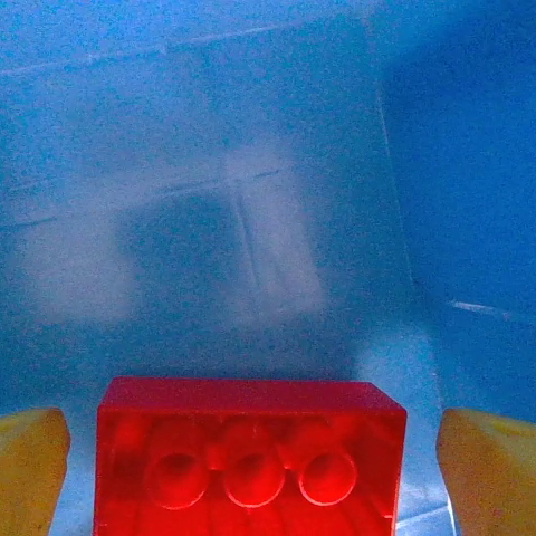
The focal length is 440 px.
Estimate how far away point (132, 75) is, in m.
0.106
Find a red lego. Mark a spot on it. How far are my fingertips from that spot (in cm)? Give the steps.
Where the fingertips would meet: pixel (255, 433), depth ≈ 9.3 cm
Red lego: pixel (202, 457), depth ≈ 9.2 cm
Ahead = object depth - fingertip depth = 9.2 - 9.3 = -0.1 cm
Right of the fingertips ≈ -1.1 cm
Down from the fingertips ≈ 0.5 cm
Straight-line distance = √(ahead² + right² + down²) = √((-0.1)² + (-1.1)² + 0.5²) = 1.2 cm
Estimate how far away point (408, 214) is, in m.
0.116
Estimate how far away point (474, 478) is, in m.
0.079
